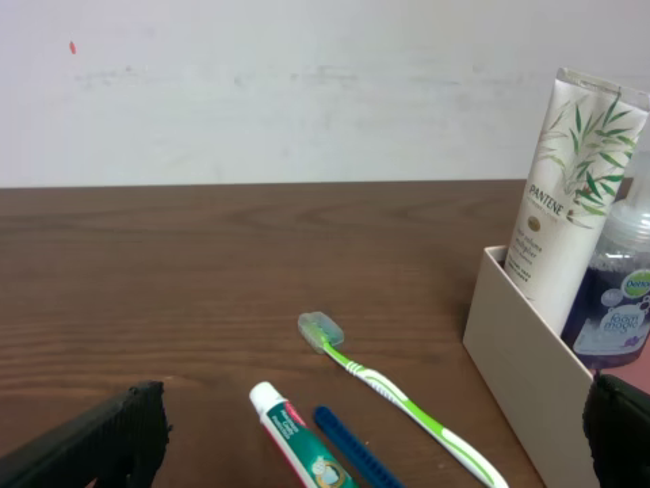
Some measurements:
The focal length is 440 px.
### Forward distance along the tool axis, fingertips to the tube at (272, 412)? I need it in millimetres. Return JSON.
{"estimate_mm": 124}

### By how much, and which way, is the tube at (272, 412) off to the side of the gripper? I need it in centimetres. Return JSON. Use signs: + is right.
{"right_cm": -5.7}

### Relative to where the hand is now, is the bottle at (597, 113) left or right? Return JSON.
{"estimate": "right"}

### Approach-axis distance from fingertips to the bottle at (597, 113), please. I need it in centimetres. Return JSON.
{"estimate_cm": 16.5}

